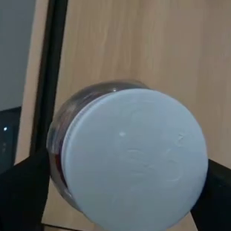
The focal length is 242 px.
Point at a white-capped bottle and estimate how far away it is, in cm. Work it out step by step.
Location: (128, 162)
Edge pixels: (87, 217), (166, 94)
Apparent size = √((166 − 87)² + (217 − 94)²) = 146 px
Real size ≈ 4.7 cm
Distance from the camera = focal length × real size ÷ apparent size = 242 × 4.7 ÷ 146 = 7.8 cm
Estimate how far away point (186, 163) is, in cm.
7.9
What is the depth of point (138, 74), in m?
0.200
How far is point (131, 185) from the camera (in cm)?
7.7
